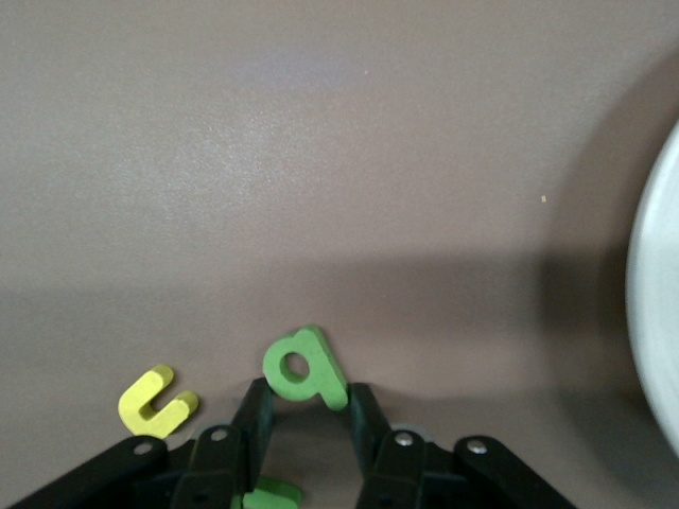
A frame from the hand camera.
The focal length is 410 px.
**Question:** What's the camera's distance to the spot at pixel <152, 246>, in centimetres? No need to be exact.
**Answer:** Its depth is about 16 cm.

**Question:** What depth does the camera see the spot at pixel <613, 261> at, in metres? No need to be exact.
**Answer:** Around 0.14 m.

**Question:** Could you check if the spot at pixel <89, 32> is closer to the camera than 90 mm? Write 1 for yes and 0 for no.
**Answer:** 0

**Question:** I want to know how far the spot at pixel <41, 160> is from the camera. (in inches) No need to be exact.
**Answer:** Roughly 6 in from the viewpoint.

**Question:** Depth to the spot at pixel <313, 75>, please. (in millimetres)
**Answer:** Looks like 148 mm.

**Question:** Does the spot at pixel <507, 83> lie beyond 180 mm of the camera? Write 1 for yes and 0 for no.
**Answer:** 0

